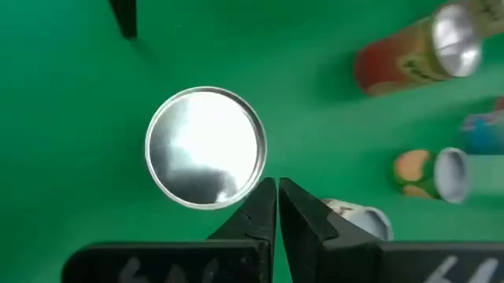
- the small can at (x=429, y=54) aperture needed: 0.060 meters
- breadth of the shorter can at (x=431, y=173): 0.054 meters
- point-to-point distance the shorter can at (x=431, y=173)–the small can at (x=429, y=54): 0.140 meters
